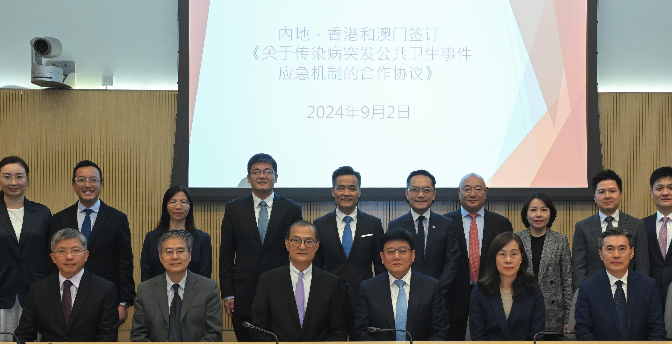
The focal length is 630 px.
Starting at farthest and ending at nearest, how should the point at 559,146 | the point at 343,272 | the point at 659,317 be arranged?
the point at 559,146
the point at 343,272
the point at 659,317

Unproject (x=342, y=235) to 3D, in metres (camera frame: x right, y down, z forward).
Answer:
(0.04, 0.33, 3.34)

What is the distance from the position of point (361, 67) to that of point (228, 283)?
5.94 feet

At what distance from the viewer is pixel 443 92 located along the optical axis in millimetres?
4378

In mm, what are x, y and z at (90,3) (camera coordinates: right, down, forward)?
(-1770, -1223, 4674)

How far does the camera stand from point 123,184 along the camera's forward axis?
459 centimetres

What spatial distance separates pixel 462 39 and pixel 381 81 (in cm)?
66

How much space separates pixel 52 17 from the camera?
185 inches

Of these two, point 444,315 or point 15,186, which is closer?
point 444,315

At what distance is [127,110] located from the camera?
4.58m

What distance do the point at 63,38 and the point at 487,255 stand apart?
3409 mm

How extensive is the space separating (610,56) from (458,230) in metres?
2.09

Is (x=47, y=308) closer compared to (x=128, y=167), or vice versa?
(x=47, y=308)

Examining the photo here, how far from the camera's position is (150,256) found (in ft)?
11.3

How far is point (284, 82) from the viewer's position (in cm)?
444

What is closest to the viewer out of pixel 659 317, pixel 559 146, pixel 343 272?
pixel 659 317

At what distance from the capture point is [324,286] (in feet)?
9.58

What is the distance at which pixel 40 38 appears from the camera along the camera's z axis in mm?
4418

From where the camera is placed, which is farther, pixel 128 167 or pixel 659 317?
pixel 128 167

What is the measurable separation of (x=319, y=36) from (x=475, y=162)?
1.42m

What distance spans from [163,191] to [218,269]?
2.26ft

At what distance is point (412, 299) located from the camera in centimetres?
283

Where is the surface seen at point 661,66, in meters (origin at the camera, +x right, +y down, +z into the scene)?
(2.41, -0.78, 4.46)
